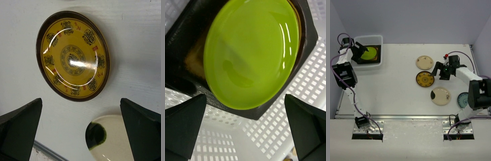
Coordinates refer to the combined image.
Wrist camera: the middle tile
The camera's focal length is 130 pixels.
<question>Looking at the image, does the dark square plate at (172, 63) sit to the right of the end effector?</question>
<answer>no</answer>
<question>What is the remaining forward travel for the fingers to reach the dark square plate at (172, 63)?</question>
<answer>~0.018 meters</answer>
